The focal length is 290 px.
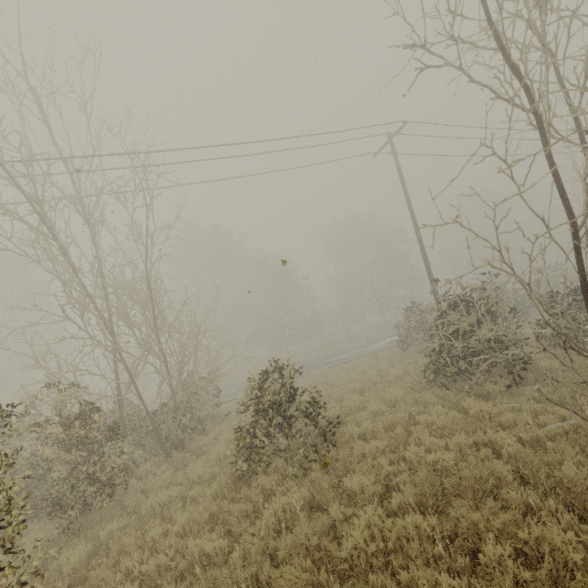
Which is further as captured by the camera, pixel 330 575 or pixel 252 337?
pixel 252 337

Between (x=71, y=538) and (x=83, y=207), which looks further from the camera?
(x=83, y=207)

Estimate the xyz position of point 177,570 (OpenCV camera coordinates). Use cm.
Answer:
(-201, 477, 508)

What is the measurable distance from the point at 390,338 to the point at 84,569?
23.9 meters

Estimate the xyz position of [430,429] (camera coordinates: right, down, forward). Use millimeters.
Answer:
(3653, 3628, 7871)

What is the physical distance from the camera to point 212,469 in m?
8.75

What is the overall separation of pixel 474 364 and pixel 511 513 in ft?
20.9

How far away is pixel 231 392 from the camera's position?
2000 cm

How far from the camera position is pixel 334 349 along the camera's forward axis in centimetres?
3020

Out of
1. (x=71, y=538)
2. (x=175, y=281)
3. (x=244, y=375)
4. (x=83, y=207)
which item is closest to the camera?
(x=71, y=538)

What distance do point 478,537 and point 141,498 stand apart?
778 centimetres

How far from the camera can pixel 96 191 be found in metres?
10.3

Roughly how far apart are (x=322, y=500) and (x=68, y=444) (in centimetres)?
589

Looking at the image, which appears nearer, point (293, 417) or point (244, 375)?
point (293, 417)

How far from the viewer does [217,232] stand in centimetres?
3366

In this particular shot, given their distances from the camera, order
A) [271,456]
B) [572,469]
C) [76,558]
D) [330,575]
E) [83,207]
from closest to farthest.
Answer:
[330,575] → [572,469] → [76,558] → [271,456] → [83,207]

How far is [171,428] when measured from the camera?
10602mm

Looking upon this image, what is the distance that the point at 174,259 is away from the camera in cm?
3469
